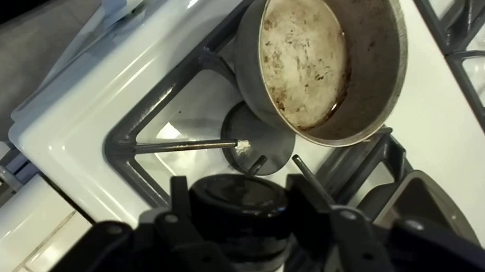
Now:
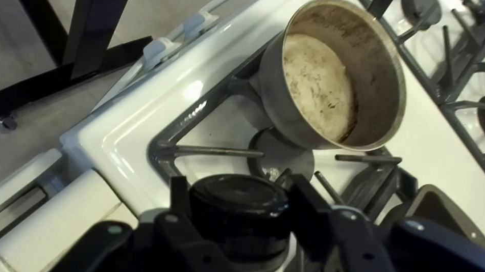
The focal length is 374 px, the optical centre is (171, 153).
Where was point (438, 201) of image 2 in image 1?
[423, 187]
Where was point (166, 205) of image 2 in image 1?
[127, 206]
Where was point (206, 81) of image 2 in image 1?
[172, 55]
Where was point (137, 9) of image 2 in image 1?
out of view
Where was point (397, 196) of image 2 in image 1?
[383, 164]
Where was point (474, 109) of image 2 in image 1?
[484, 58]
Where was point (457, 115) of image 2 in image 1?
[464, 66]
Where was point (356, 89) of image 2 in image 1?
[350, 53]
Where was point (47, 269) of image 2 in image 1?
out of view
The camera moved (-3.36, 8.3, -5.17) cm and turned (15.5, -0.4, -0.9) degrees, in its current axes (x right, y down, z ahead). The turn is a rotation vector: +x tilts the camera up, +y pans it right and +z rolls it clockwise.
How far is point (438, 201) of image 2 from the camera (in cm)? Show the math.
Match in image 1: (423, 187)
Lens distortion: small
Corrected for the turn = (423, 187) rotated by (-15.5, 0.4, 0.9) degrees = (442, 299)
Parallax in y = 299 - 201 = 98 px
Pixels from centre = 299 - 153 = 146 px
Depth = (focal length × move down - pixels from centre × move ahead) / parallax = (374 × 8.3 - 146 × (-5.17)) / 98 = (3104.2 - (-754.82)) / 98 = 3859.02 / 98 = 39.4 cm
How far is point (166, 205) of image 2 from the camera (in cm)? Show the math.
Match in image 1: (127, 206)
Lens distortion: small
Corrected for the turn = (127, 206) rotated by (-15.5, 0.4, 0.9) degrees = (125, 315)
Parallax in y = 315 - 205 = 110 px
Pixels from centre = 315 - 153 = 162 px
Depth = (focal length × move down - pixels from centre × move ahead) / parallax = (374 × 8.3 - 162 × (-5.17)) / 110 = (3104.2 - (-837.54)) / 110 = 3941.74 / 110 = 35.8 cm
